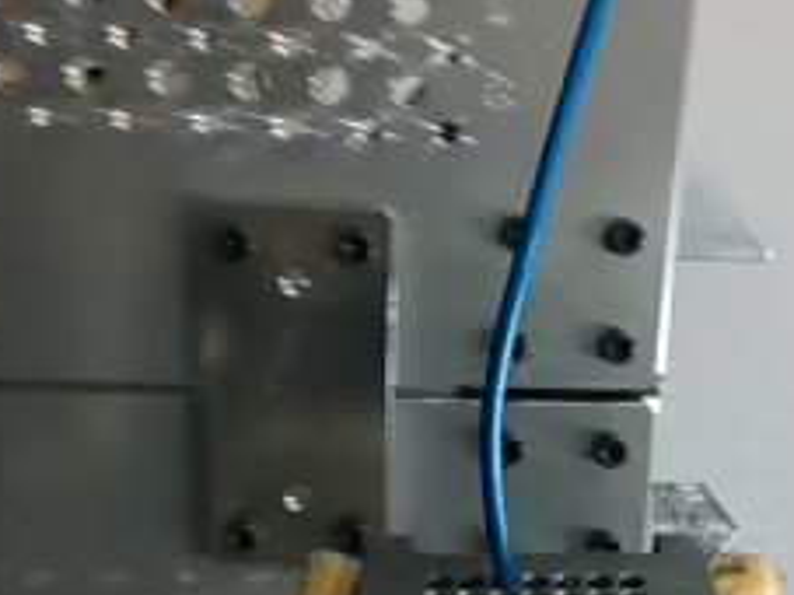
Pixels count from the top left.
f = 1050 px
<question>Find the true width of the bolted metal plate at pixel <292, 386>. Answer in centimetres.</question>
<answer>roughly 5.2 cm</answer>
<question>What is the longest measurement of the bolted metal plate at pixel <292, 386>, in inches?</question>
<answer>Probably 3.8 in.</answer>
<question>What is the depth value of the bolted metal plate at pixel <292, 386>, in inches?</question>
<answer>Around 11.2 in.</answer>
